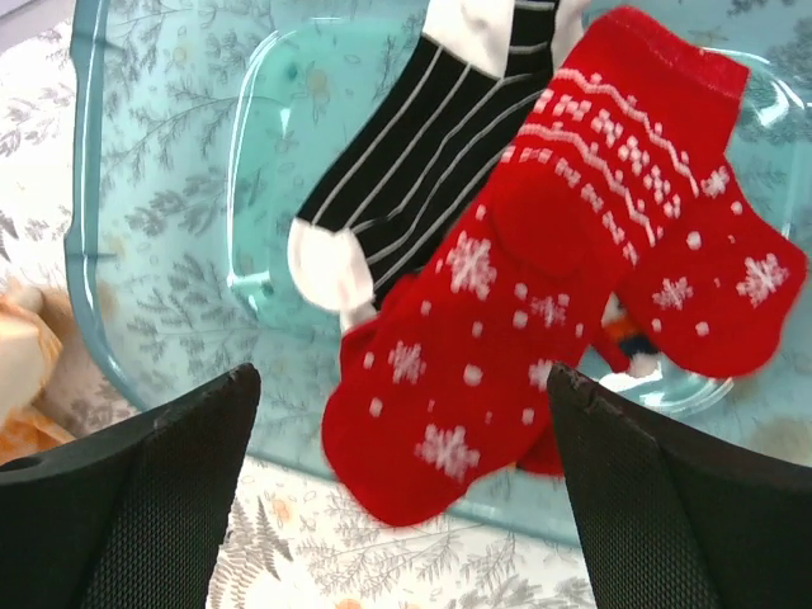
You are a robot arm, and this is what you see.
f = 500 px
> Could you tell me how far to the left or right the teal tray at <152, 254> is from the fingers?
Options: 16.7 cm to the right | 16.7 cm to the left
16.7 cm to the left
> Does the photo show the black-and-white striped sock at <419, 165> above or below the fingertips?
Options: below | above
above
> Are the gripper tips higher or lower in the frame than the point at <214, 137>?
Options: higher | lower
lower
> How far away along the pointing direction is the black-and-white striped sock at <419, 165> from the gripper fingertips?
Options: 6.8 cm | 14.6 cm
14.6 cm
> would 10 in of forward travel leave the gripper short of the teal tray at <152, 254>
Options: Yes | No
No
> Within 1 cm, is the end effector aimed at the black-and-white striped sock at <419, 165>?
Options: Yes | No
No
